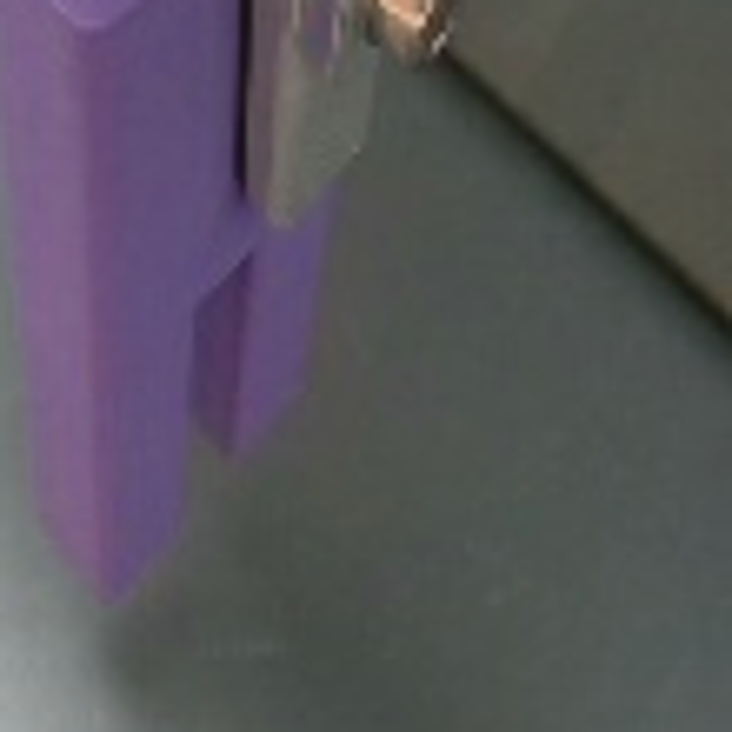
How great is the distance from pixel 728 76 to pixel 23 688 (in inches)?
8.02

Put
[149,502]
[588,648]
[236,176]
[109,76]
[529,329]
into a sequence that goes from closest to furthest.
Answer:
[109,76] < [236,176] < [149,502] < [588,648] < [529,329]

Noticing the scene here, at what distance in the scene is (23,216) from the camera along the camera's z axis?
0.461 feet

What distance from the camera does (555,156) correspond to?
11.65 inches

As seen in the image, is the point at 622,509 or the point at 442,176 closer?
the point at 622,509

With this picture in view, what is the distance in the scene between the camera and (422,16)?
0.125 metres

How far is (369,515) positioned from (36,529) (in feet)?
0.253

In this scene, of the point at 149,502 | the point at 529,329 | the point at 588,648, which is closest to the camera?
the point at 149,502

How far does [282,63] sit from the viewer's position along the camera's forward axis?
0.429 ft

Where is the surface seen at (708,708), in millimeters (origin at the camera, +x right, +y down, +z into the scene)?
(73, 56, 245)

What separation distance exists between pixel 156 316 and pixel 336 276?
0.124 meters

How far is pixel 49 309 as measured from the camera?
149mm

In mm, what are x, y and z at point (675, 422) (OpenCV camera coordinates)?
(75, 10, 275)

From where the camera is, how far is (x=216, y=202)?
0.150 m

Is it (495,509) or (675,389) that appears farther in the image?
(675,389)

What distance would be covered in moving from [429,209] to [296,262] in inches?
4.35

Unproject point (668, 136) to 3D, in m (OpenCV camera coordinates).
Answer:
(0.077, -0.045, 0.283)

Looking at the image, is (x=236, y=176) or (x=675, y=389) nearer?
(x=236, y=176)

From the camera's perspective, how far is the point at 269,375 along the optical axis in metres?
0.197

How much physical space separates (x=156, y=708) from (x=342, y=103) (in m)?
0.120

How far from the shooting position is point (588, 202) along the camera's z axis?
0.298m

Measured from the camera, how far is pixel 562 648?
24.4 cm

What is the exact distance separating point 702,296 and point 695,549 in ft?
0.174
